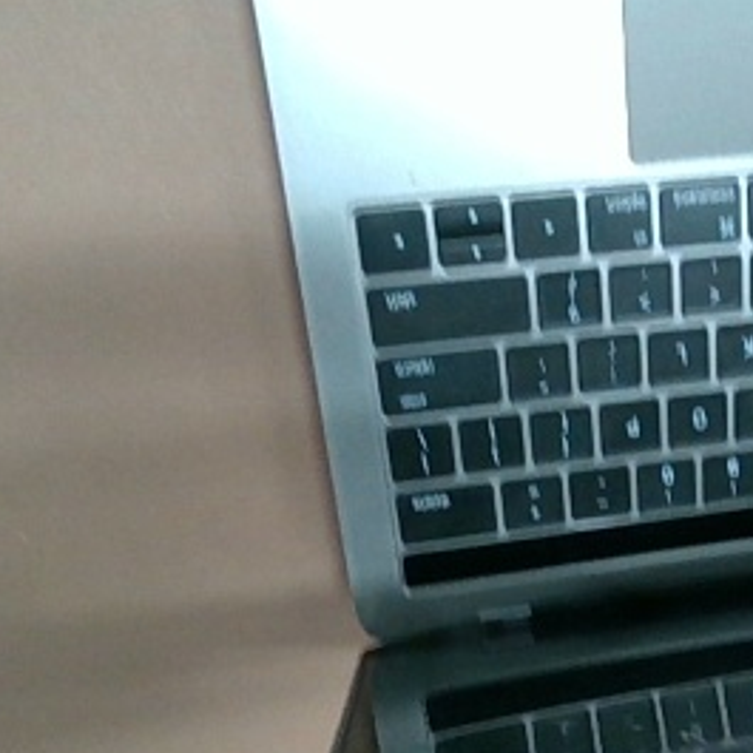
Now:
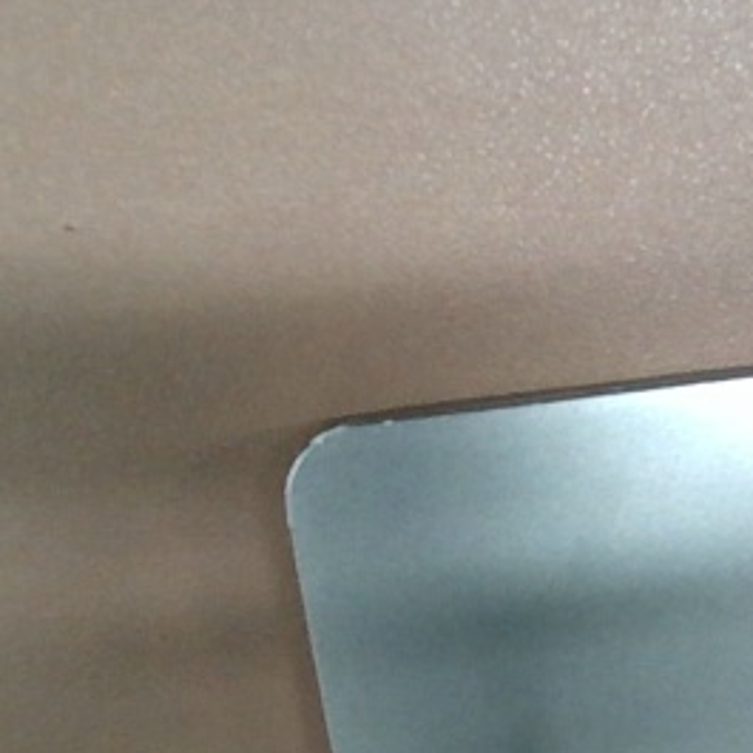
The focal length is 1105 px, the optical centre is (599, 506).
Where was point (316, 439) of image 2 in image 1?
out of view
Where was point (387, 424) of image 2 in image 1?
out of view
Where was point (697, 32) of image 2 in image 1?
out of view
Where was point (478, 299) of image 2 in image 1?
out of view
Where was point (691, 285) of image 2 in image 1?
out of view
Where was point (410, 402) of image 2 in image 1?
out of view
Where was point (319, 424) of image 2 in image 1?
out of view
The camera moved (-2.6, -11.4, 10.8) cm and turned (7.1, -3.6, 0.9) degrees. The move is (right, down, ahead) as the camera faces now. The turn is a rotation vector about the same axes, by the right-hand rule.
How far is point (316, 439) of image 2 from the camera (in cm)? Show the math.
In image 1: out of view, so can't triangulate
Depth by eye: about 14.4 cm
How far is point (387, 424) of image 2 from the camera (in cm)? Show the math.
In image 1: out of view, so can't triangulate
Depth by eye: about 14.5 cm
